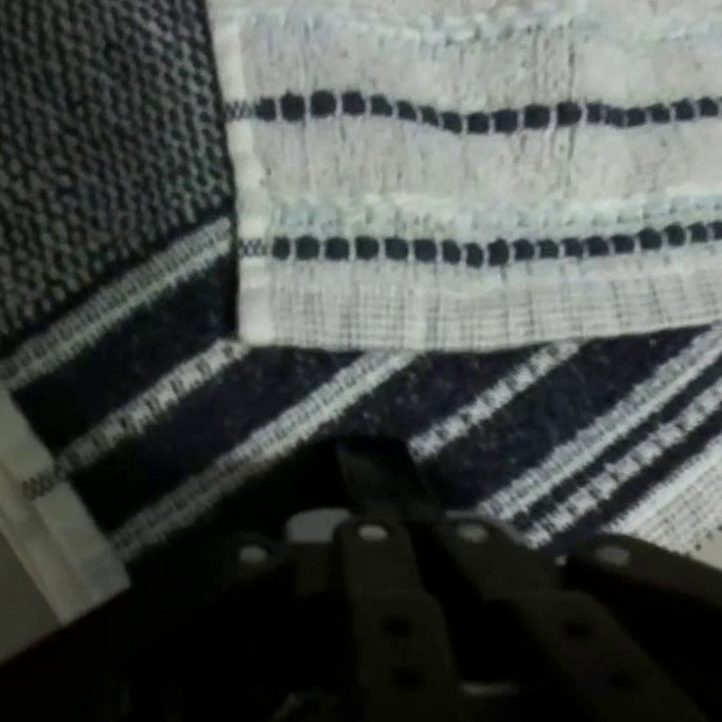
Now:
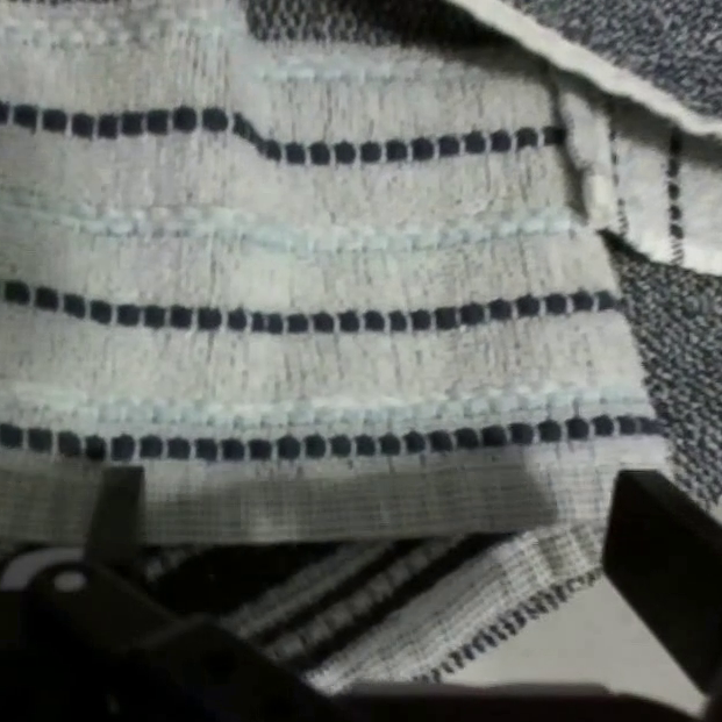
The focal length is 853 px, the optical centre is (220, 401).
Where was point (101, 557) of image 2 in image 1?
on the gripper
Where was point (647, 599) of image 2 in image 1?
on the gripper
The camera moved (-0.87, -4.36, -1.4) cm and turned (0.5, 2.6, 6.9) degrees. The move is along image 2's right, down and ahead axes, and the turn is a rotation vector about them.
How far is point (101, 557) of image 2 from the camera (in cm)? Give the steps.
Match in image 1: it moves with the camera, so can't triangulate
Estimated depth ≈ 12.7 cm
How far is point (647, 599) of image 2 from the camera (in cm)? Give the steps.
Match in image 1: it moves with the camera, so can't triangulate
Estimated depth ≈ 14.7 cm
